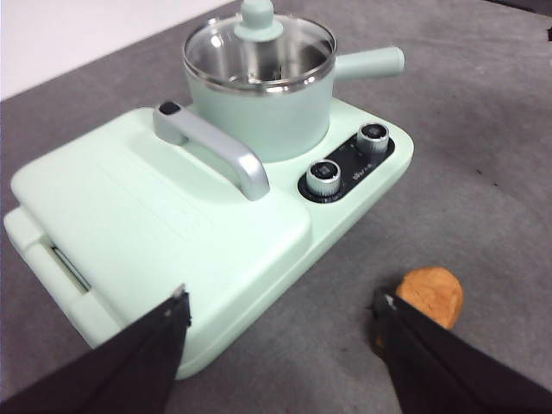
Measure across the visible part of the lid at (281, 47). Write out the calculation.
Actual size ≈ 15.2 cm
Edge pixels: (184, 47), (335, 47)
Size in the image = 335 − 184 = 151 px
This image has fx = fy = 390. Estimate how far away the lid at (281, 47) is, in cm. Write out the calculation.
Distance from the camera = focal length × actual size / size in the image = 390 × 15.2 / 151 = 39.3 cm
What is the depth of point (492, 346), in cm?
33.6
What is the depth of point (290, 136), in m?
0.40
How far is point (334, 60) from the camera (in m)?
0.39
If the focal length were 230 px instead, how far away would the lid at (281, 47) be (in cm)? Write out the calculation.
Distance from the camera = focal length × actual size / size in the image = 230 × 15.2 / 151 = 23.2 cm
